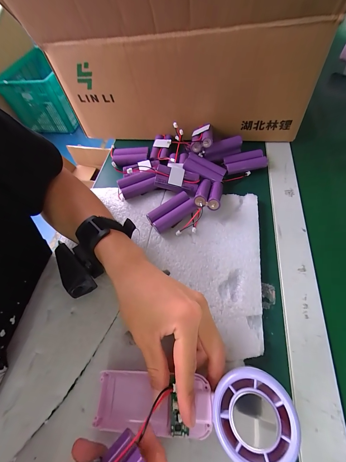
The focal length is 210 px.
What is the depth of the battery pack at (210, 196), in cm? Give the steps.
Edges: (217, 181), (211, 210)
Physical span ≈ 4.3 cm
Apparent span = √((217 - 211)² + (210 - 181)²) = 30 px
Depth = focal length × physical span / apparent span = 210 × 4.3 / 30 = 30.1 cm
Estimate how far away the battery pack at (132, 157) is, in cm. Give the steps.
Edges: (111, 156), (149, 154)
Physical span ≈ 7.0 cm
Apparent span = √((149 - 111)² + (156 - 154)²) = 38 px
Depth = focal length × physical span / apparent span = 210 × 7.0 / 38 = 38.7 cm
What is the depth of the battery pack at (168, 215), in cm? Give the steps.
Edges: (152, 225), (194, 198)
Physical span ≈ 7.1 cm
Apparent span = √((194 - 152)² + (225 - 198)²) = 50 px
Depth = focal length × physical span / apparent span = 210 × 7.1 / 50 = 29.8 cm
